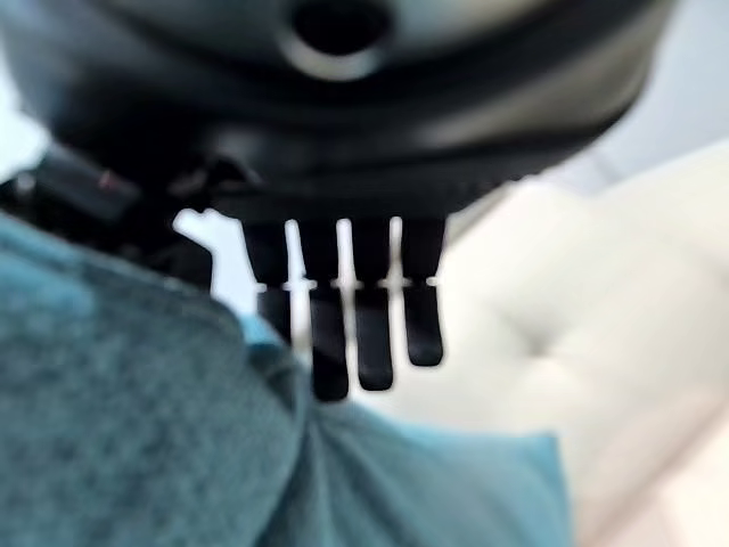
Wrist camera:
In terms of depth, which comes first from the camera: the surface at 596,37 or the surface at 115,210?
=> The surface at 596,37.
How far back from the lens is the surface at 55,150?
=> 91 millimeters.
What's the range from the camera to the surface at 597,522?
=> 313 millimeters.
Okay, the surface at 455,490 versus the surface at 101,426: which one's closer to the camera?
=> The surface at 101,426.
Is distance camera to the surface at 656,494 smaller than 500 millimeters? Reply YES or NO.
=> YES.
